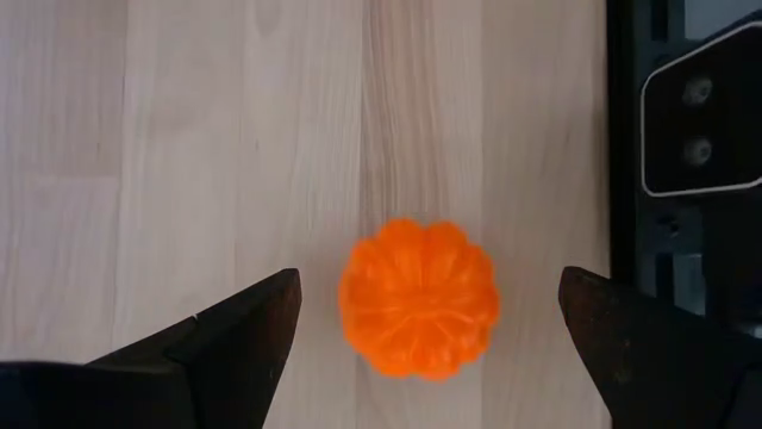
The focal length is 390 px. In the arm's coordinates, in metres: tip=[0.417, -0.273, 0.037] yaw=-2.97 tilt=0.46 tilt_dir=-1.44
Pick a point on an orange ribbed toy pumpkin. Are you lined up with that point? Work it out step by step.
Orange ribbed toy pumpkin: at (419, 303)
Going straight down, the gripper lands at: (420, 285)
Gap right in the image ≈ -0.001 m
Gap up in the image ≈ -0.004 m
Image right, in the arm's axes = (cos(yaw), sin(yaw)) = (cos(-2.97), sin(-2.97)) = (-0.985, -0.171)
Image up, in the arm's axes = (-sin(yaw), cos(yaw)) = (0.171, -0.985)
Move = gap right × image right + gap up × image up = -0.001 × (-0.985, -0.171) + (-0.004) × (0.171, -0.985) = (0.000, 0.004) m
Goal = tip + move = (0.417, -0.273) + (0.000, 0.004) = (0.417, -0.269) m
Length of the move = √(0.000² + 0.004²) = 0.004 m
Lined up (within 0.02 m)? 0.004 < 0.02, so yes
